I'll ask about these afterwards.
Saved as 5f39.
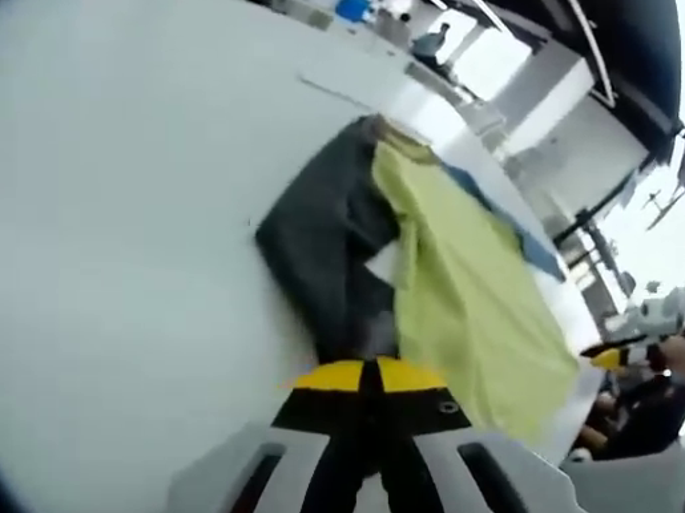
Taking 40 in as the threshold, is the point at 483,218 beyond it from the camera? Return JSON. {"answer": false}
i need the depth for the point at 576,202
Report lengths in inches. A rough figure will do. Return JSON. {"answer_in": 124}
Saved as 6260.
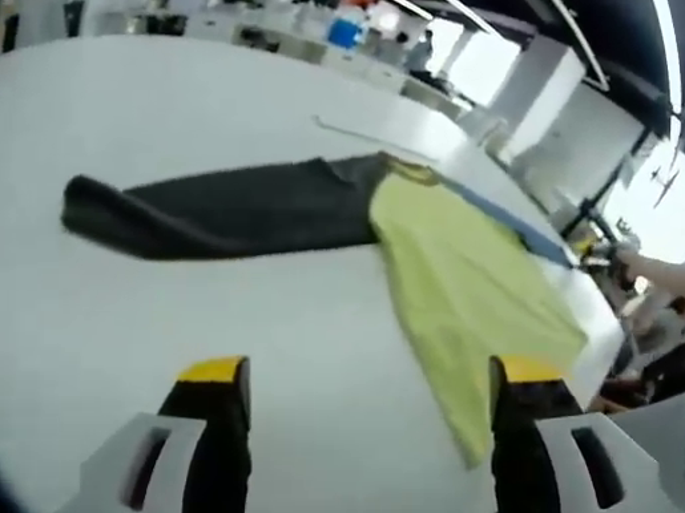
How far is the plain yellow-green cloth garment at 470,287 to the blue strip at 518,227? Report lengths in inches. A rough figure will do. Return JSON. {"answer_in": 13}
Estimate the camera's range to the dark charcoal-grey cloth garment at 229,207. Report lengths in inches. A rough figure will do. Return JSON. {"answer_in": 9}
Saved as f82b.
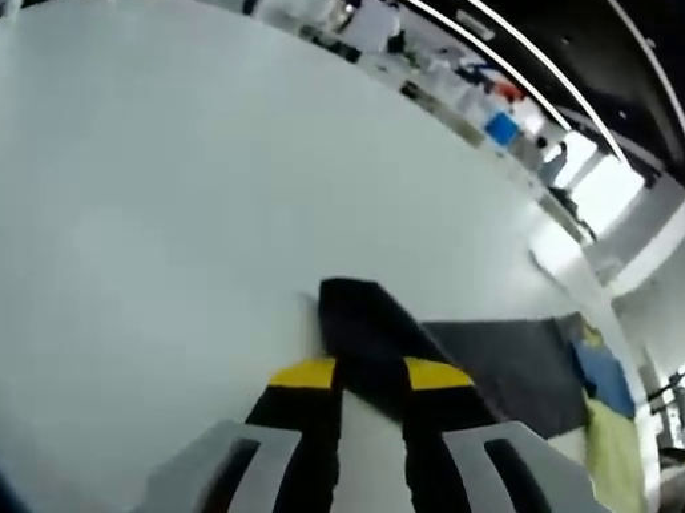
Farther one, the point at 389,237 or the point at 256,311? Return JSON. {"answer": "point at 389,237"}
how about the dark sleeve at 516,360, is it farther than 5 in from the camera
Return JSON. {"answer": true}
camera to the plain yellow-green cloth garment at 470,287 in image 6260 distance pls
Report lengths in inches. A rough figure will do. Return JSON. {"answer_in": 12}
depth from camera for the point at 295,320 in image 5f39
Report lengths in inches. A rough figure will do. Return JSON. {"answer_in": 6}
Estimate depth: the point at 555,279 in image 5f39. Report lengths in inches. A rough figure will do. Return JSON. {"answer_in": 18}
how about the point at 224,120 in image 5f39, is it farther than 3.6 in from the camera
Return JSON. {"answer": true}
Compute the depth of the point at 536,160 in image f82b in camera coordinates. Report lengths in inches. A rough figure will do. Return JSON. {"answer_in": 124}
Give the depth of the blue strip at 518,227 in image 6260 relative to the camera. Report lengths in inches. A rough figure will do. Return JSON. {"answer_in": 20}
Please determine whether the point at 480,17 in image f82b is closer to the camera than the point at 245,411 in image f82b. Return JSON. {"answer": false}
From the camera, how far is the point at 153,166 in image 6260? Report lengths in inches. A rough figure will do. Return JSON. {"answer_in": 9}
